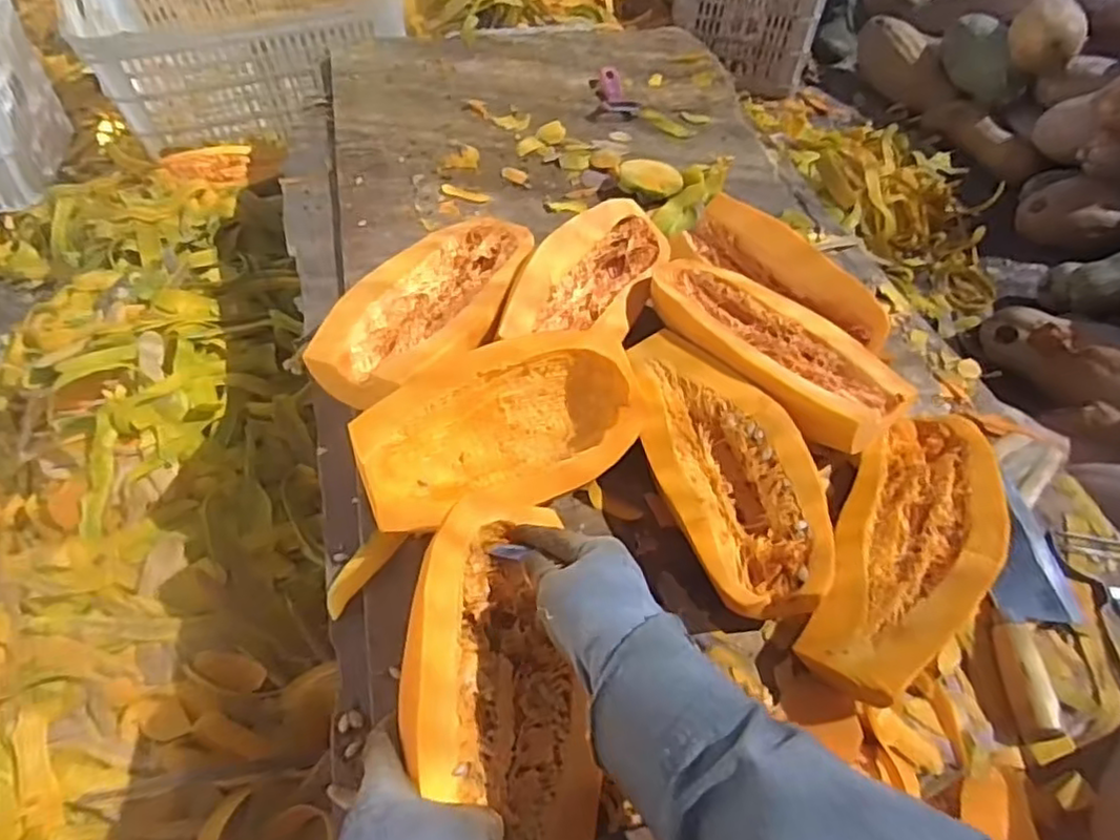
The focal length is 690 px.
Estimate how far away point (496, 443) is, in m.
0.543
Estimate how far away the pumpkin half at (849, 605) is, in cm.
57.8
